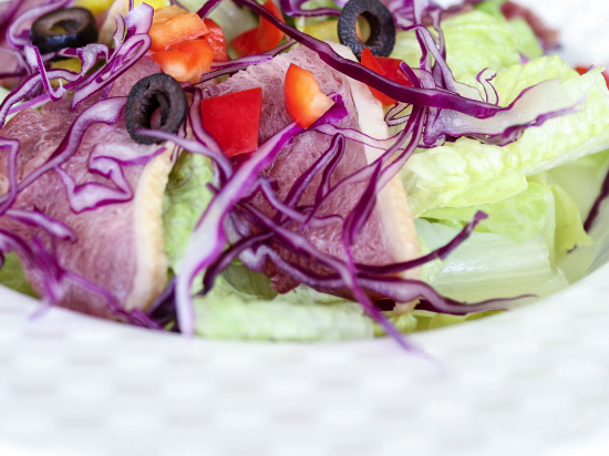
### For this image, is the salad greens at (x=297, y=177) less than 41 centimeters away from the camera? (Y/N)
Y

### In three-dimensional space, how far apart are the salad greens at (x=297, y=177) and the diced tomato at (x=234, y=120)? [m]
0.02 meters

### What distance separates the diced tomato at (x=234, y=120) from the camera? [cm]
26 centimeters

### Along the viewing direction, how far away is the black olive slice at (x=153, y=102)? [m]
0.26 meters

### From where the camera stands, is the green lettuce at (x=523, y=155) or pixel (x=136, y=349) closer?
pixel (x=136, y=349)

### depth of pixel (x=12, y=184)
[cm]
26 centimeters

